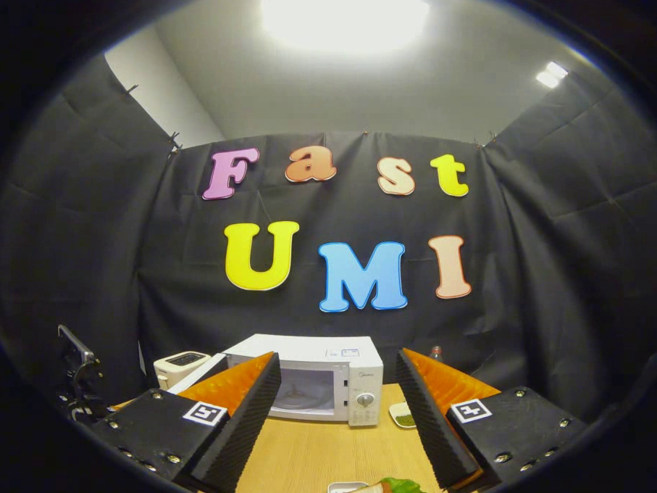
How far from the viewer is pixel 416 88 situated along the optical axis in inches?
60.81

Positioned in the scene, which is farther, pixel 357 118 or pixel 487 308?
pixel 357 118

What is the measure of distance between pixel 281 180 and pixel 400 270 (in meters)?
0.683

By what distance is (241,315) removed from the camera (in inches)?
33.14

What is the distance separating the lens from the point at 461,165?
3.341 feet

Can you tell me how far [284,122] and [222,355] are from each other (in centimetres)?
256.7

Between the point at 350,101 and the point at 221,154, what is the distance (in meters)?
1.556

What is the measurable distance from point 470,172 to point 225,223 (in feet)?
4.060

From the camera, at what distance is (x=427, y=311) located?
826 millimetres

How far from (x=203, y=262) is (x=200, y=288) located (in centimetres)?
12.8

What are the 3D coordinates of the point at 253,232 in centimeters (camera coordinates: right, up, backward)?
(-31.5, 6.9, -93.9)

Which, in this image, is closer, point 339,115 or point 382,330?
point 382,330

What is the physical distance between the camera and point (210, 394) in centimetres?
8.2

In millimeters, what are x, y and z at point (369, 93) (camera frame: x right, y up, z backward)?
(365, 1666, -1754)

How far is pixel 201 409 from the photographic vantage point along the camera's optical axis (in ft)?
0.199

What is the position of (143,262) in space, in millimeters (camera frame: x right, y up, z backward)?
(-937, -78, -903)

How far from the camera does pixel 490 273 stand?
843 mm

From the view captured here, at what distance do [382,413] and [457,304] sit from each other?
0.572m

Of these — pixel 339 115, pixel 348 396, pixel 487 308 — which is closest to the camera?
pixel 348 396

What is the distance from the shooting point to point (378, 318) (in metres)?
0.830

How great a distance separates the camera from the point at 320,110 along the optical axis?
2.050 metres

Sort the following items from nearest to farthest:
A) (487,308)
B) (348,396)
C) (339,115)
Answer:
(348,396)
(487,308)
(339,115)

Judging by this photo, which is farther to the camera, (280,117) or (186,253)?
(280,117)
